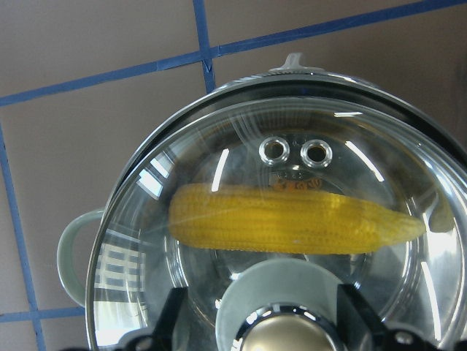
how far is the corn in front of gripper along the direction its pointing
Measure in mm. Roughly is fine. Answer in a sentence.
The remaining forward travel before the fingers are even with the corn is 70 mm.
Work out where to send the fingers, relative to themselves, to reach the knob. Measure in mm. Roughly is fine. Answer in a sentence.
Expressed in the hand's own frame, the displacement to the knob is 8 mm to the right, 3 mm down and 24 mm back.
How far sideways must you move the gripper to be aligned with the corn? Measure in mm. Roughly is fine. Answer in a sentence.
Compared with the fingertips, the corn sits off to the side by 27 mm to the right.
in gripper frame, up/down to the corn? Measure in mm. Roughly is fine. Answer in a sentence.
To line the gripper up with the corn in its own frame, it must move 23 mm up.
